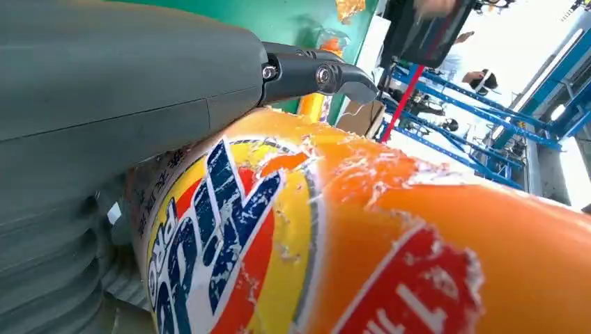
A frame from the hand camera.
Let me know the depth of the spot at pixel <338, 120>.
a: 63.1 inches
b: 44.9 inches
b
